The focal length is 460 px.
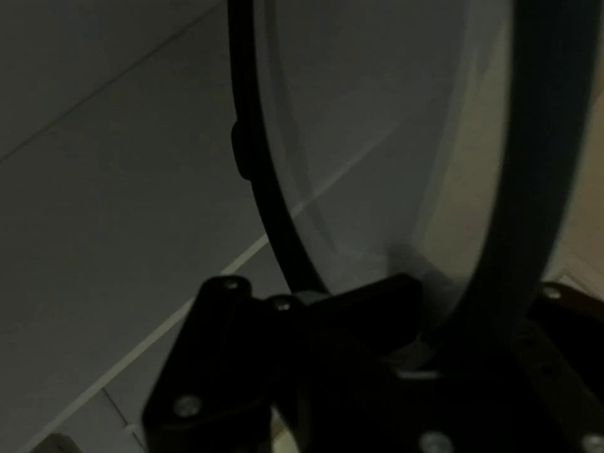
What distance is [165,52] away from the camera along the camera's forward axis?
444 millimetres

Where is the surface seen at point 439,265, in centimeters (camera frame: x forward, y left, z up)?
(12.4, -3.7, -1.1)

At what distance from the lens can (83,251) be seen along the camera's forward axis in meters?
0.377

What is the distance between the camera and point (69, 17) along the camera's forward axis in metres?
0.374

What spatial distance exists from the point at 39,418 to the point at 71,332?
60mm

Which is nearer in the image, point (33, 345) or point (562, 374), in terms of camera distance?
point (562, 374)

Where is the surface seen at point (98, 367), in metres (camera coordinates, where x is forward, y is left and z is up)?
(0.340, 0.146, -0.102)

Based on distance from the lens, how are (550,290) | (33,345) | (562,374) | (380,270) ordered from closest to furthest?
(562,374), (550,290), (380,270), (33,345)

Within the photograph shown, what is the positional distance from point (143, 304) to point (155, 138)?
5.80 inches

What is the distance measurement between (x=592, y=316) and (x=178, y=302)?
0.297 meters

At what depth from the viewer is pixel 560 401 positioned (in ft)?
0.249

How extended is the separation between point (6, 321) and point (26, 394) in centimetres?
5.9

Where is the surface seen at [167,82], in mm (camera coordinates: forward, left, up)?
(432, 124, 133)

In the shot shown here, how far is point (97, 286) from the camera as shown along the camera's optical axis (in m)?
0.364

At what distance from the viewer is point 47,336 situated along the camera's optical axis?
0.352m

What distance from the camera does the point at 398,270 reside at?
0.477 feet

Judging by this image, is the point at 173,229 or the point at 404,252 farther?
the point at 173,229

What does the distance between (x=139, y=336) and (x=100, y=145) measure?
176 mm

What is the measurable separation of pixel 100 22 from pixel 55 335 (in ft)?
0.839

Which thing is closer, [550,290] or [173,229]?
[550,290]

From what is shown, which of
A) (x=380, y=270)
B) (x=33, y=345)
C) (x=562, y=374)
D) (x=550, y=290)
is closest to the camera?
(x=562, y=374)

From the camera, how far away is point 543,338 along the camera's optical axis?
96 mm

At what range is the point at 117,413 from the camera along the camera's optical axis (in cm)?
53.4
